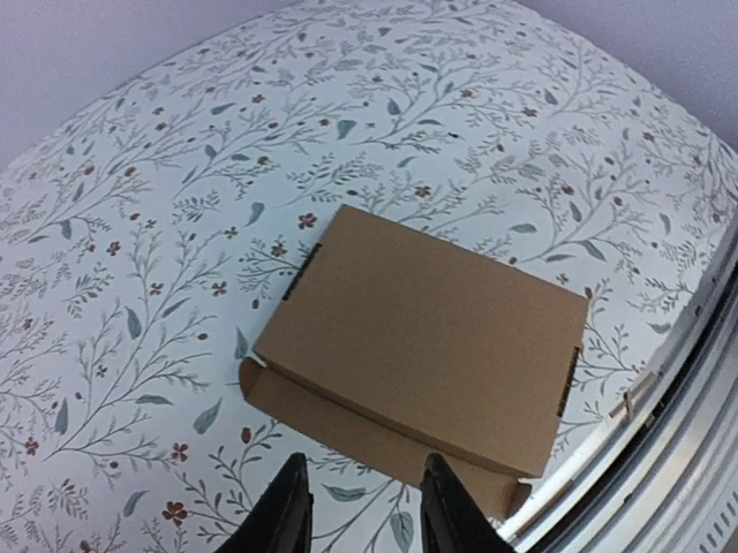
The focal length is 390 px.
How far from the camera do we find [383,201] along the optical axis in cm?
33.8

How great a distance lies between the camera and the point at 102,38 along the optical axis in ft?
1.35

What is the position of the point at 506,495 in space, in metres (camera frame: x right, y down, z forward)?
(0.092, 0.147, 0.217)

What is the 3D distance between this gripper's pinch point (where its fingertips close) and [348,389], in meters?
0.14

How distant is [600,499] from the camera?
0.21 metres

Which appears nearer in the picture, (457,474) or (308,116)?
(457,474)

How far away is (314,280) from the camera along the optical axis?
268 millimetres

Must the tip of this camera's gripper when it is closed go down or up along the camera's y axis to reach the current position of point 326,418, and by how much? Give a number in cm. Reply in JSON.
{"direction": "down", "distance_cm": 4.7}

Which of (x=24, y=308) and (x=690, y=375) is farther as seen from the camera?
(x=24, y=308)

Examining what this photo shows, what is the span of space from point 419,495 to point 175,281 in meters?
0.25

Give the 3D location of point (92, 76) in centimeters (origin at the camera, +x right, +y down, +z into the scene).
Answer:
(-41.0, -29.1, 44.3)

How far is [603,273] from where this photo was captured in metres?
0.29

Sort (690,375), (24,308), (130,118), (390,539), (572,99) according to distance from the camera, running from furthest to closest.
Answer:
(130,118)
(572,99)
(24,308)
(690,375)
(390,539)

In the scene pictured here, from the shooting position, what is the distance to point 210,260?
319 millimetres

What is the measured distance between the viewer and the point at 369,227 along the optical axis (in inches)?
11.29

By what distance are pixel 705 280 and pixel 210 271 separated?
1.511 feet

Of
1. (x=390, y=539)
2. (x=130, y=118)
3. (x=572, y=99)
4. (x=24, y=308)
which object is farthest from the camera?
(x=130, y=118)

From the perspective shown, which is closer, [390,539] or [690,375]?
[390,539]

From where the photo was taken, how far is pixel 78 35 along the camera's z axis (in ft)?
1.26

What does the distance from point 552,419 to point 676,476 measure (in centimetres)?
13.9

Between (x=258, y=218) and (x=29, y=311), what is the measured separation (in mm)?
271

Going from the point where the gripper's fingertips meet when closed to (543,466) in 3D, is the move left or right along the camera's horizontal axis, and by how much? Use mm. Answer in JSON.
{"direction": "right", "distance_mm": 106}

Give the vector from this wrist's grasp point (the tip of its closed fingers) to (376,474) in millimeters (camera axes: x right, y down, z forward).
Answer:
(7, 80, 141)

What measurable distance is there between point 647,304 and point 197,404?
371 millimetres

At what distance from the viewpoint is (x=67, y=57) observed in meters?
0.39

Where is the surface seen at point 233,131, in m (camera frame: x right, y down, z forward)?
(-0.145, -0.152, 0.397)

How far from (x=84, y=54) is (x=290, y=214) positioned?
439 mm
